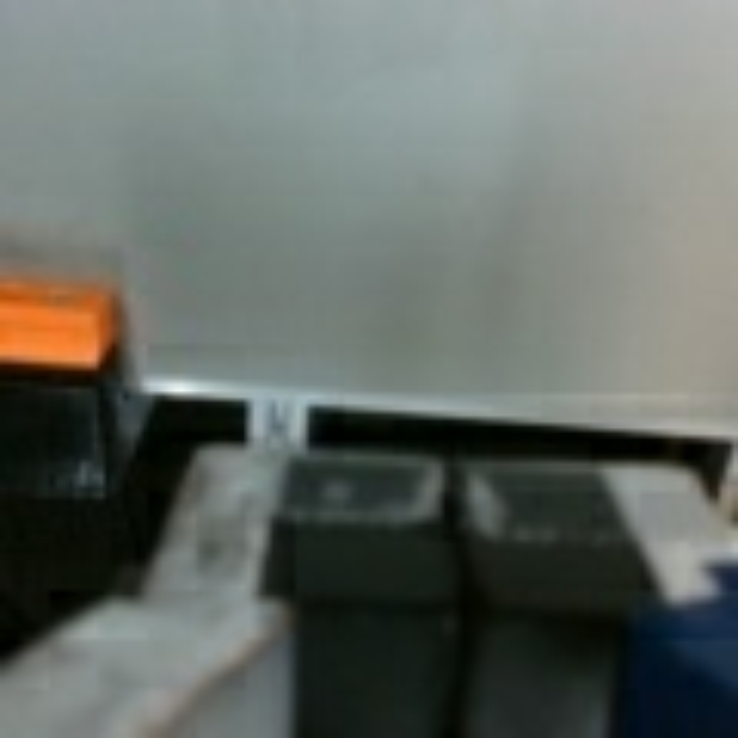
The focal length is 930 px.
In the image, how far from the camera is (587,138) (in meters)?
0.21

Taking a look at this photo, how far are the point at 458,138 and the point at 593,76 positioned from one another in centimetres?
3.1

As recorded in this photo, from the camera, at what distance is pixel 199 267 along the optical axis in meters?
0.22

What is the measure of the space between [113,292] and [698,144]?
13.9cm

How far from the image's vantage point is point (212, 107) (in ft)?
0.67

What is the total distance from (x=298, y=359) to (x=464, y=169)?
6.2 cm

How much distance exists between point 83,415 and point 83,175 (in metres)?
0.06

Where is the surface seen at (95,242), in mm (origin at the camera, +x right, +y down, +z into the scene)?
(-71, -36, 219)

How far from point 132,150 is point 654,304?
0.13 meters

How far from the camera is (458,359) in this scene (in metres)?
0.23

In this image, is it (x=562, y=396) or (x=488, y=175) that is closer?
(x=488, y=175)

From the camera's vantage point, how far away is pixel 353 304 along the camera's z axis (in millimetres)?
226

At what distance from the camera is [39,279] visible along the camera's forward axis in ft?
0.73

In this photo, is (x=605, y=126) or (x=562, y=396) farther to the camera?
(x=562, y=396)

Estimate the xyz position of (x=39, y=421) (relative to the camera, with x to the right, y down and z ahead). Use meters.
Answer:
(-0.085, 0.005, 0.221)

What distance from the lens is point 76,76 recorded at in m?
0.20

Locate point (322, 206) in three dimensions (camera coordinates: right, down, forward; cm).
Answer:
(-1.8, -4.4, 21.4)

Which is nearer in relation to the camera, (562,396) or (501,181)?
(501,181)

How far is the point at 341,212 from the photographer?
0.21 meters

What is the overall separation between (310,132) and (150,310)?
5.9cm

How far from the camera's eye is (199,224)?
0.710ft
